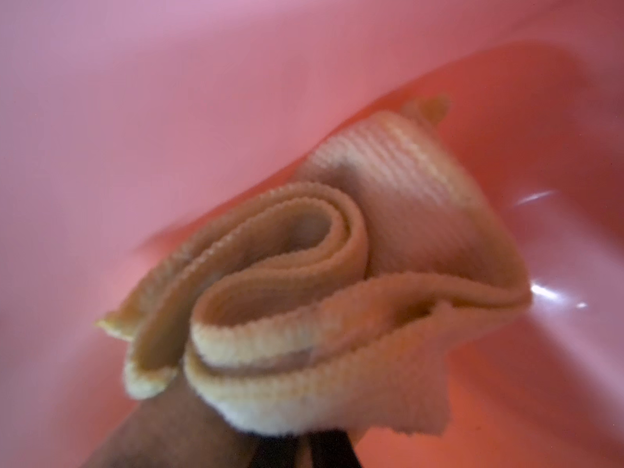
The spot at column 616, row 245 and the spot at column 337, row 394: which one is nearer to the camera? The closer one is the spot at column 337, row 394.
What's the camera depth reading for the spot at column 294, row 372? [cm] Estimated at 6.9 centimetres.
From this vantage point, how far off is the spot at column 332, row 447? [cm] 6.1 centimetres, roughly.
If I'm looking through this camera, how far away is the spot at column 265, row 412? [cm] It's 6.8 centimetres away.
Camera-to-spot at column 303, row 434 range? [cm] Looks like 6.7 centimetres.
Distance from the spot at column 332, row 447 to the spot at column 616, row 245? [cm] roughly 11.1 centimetres
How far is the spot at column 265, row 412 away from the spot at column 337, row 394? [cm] Estimated: 1.9 centimetres.
